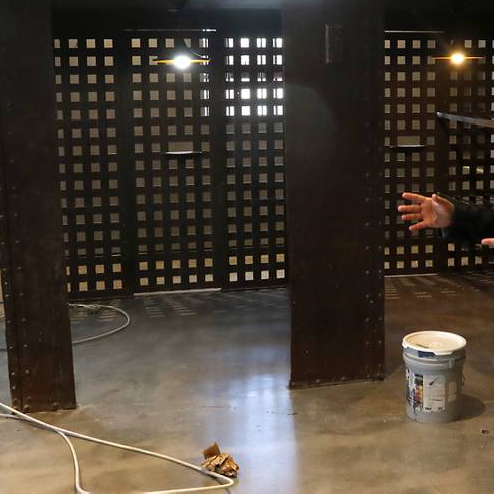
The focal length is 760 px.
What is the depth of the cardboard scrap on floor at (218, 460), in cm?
293.8
